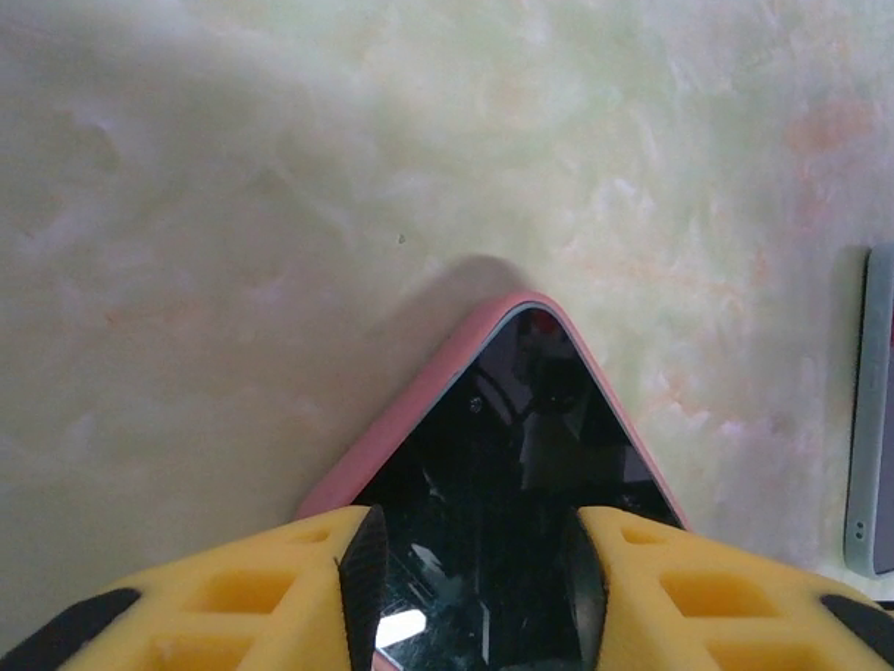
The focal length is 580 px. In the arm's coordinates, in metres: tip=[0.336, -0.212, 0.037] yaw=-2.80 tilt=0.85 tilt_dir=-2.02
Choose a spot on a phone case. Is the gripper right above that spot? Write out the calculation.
Phone case: pixel (882, 260)
Where the gripper would land: (436, 484)
Error right in the image ≈ 0.241 m
Error up in the image ≈ 0.066 m
Image right, in the arm's axes = (cos(yaw), sin(yaw)) = (cos(-2.80), sin(-2.80)) = (-0.942, -0.335)
Image up, in the arm's axes = (-sin(yaw), cos(yaw)) = (0.335, -0.942)
Move = error right × image right + error up × image up = 0.241 × (-0.942, -0.335) + 0.066 × (0.335, -0.942) = (-0.205, -0.143) m
New position = tip + move = (0.336, -0.212) + (-0.205, -0.143) = (0.131, -0.355) m
Length of the move = √((-0.205)² + (-0.143)²) = 0.250 m
Lined up (within 0.02 m)? 0.250 ≥ 0.02, so no
